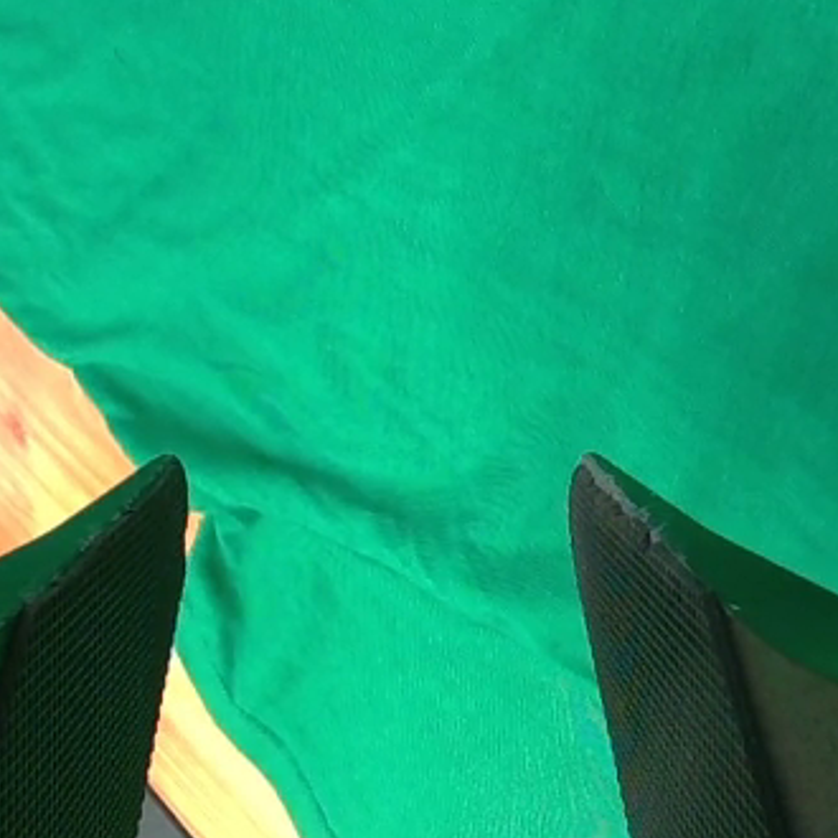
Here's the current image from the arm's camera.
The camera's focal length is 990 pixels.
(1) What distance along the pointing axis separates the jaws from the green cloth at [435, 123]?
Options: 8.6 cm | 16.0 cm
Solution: 8.6 cm
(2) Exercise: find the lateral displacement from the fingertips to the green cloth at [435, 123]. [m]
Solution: 0.011 m to the right
